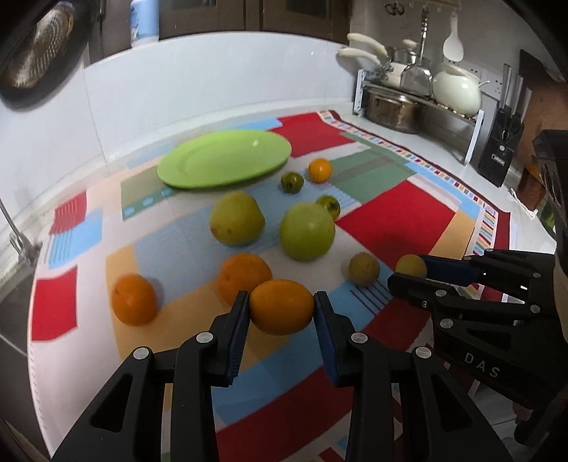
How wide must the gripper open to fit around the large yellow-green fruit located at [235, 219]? 4.7 centimetres
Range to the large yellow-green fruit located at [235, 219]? 17.6 centimetres
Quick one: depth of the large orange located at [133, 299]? 12.9 centimetres
